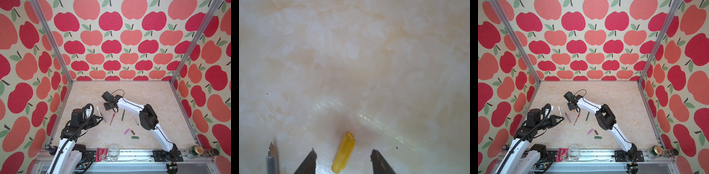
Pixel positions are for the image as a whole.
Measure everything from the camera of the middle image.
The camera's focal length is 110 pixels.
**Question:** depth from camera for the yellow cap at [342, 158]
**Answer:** around 128 millimeters

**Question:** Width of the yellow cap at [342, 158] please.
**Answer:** around 16 millimeters

